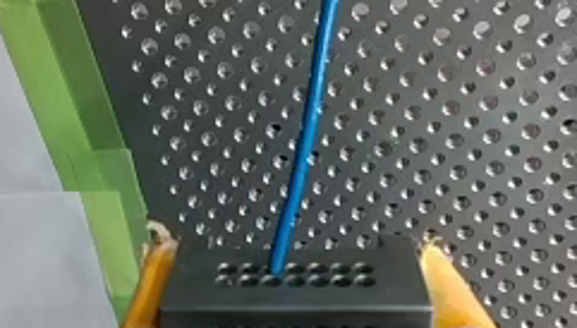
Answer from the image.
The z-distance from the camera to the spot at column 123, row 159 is 44.1 centimetres.
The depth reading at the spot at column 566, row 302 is 44.0 centimetres.
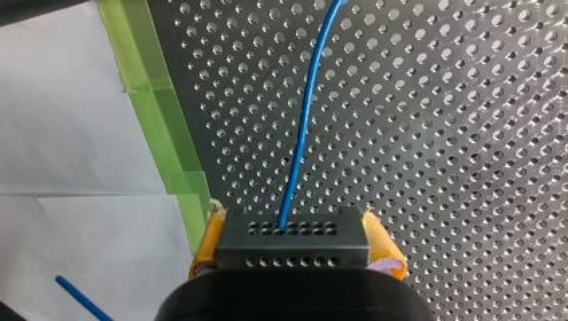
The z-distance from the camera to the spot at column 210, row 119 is 40.8 centimetres.
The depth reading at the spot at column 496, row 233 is 41.1 centimetres.
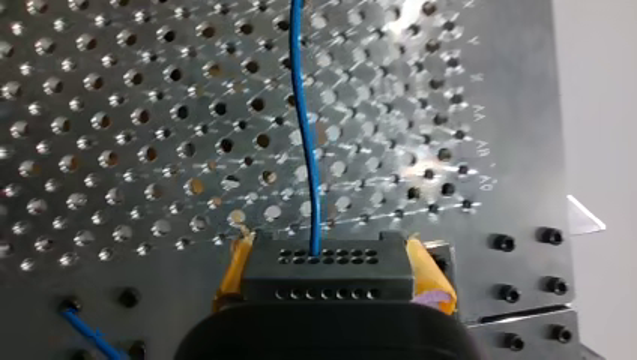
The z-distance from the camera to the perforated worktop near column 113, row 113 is 23.6 centimetres.
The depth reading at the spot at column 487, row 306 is 26.7 centimetres.
